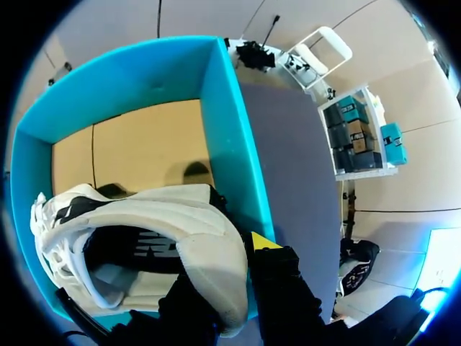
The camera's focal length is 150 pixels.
Q: The surface at column 362, row 112 — depth? Tell me briefly.
A: I'd say 103.3 cm.
Q: Is the surface at column 324, row 216 nearer than 17 cm to the camera or not? Write 1 for yes and 0 for no.
A: 0
Q: Range to the surface at column 118, row 118? Tell me briefly.
A: Depth: 18.3 cm.
Q: Which is nearer to us in this shot, the surface at column 191, row 120 or the surface at column 337, row 126? Tell me briefly.
A: Going with the surface at column 191, row 120.
Q: Looking at this photo, what's the depth of the surface at column 202, row 95? Tell me briefly.
A: Close to 20.9 cm.
Q: Is the surface at column 303, row 161 nearer than 50 cm to the camera or not? Write 1 for yes and 0 for no.
A: 1
